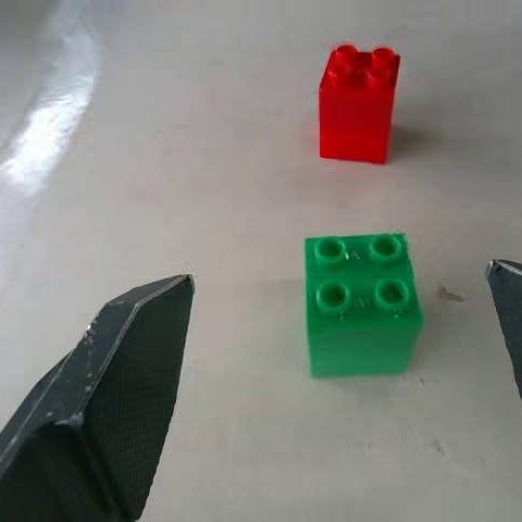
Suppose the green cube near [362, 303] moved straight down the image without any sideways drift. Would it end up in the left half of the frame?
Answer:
no
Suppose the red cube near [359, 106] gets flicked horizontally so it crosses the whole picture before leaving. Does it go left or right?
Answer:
left
